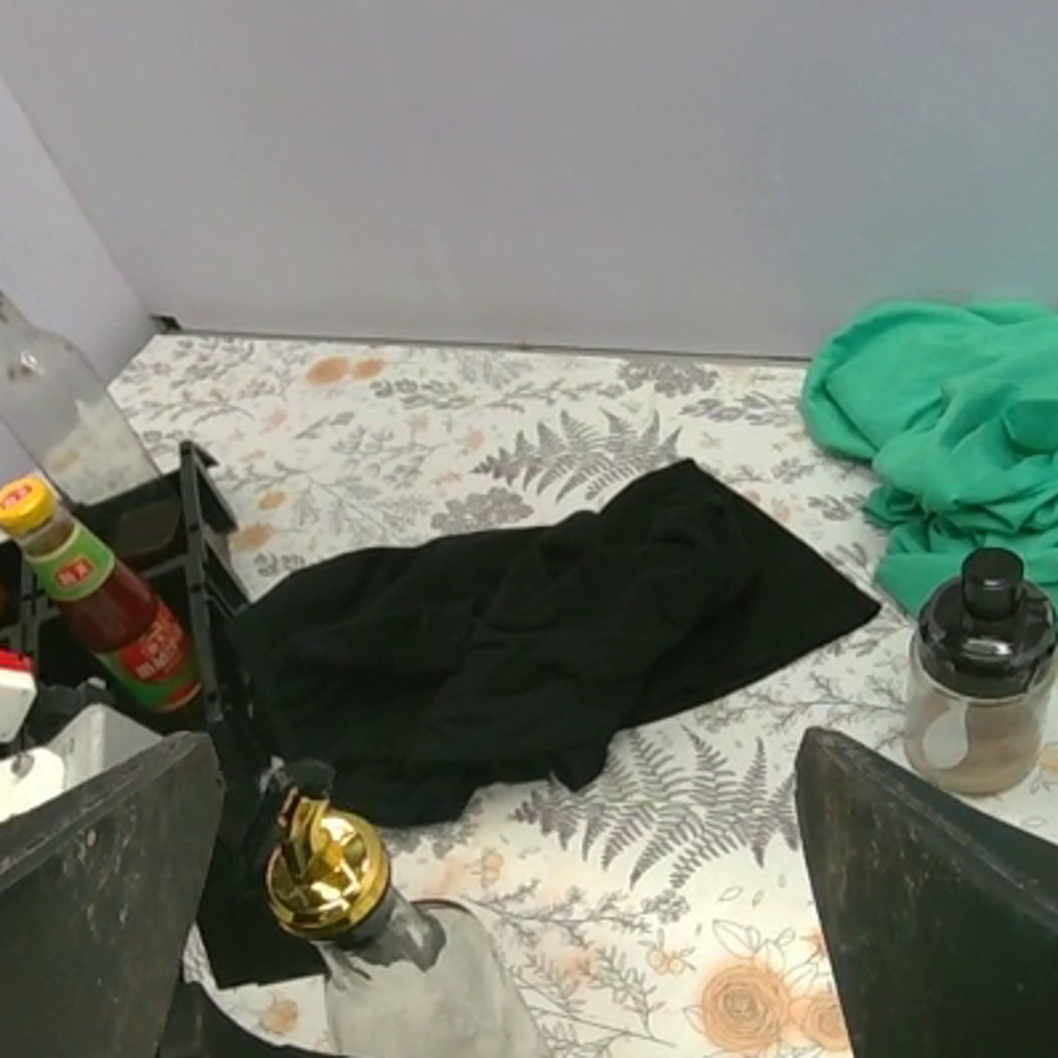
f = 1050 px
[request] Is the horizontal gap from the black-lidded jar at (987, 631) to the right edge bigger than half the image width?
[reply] no
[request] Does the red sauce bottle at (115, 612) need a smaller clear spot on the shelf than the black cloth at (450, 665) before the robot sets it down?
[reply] yes
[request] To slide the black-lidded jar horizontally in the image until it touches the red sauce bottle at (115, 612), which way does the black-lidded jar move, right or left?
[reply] left
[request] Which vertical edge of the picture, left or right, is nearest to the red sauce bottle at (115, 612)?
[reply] left
